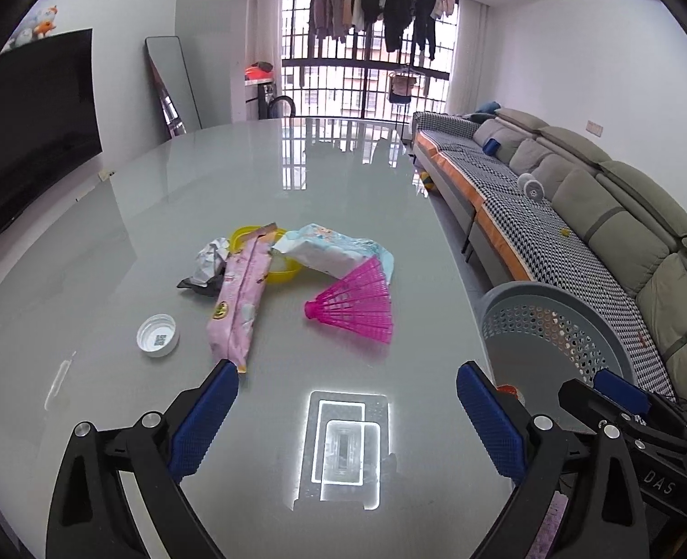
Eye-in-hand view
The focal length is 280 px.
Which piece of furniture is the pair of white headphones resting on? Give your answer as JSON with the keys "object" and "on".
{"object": "white headphones", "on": "sofa"}

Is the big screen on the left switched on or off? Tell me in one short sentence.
The screen looks switched off.

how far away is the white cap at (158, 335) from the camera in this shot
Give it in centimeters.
20.3

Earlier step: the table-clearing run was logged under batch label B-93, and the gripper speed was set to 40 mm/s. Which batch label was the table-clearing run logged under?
Batch label B-93

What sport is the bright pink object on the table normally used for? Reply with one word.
Badminton

